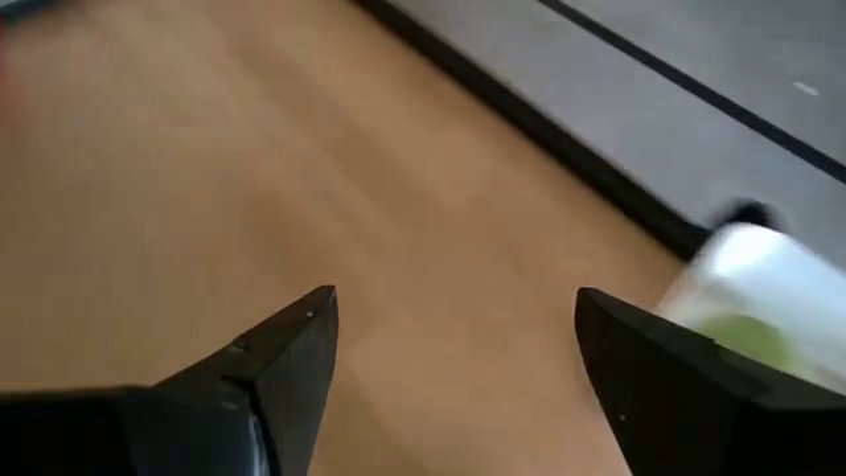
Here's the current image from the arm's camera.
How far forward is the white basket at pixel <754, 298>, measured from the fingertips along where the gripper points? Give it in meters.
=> The white basket at pixel <754, 298> is 0.133 meters ahead.
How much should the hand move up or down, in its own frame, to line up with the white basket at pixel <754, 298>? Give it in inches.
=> The up/down offset of the white basket at pixel <754, 298> from the tool axis, in the gripper's frame, is 2.7 inches down.
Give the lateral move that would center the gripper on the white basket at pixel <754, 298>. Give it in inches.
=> Close to 7.5 inches right.
